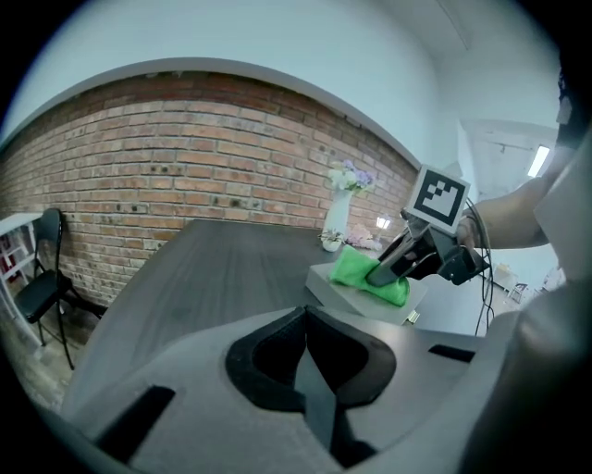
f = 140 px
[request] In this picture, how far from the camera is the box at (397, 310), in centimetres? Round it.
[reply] Somewhere near 18 centimetres.
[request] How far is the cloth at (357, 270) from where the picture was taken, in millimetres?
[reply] It's about 209 millimetres away.
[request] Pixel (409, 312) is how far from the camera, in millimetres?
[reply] Its depth is about 176 millimetres.
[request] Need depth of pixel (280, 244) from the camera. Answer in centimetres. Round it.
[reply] About 48 centimetres from the camera.
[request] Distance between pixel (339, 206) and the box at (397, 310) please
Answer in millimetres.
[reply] Just about 439 millimetres.
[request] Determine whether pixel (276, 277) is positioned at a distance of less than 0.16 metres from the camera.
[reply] nope
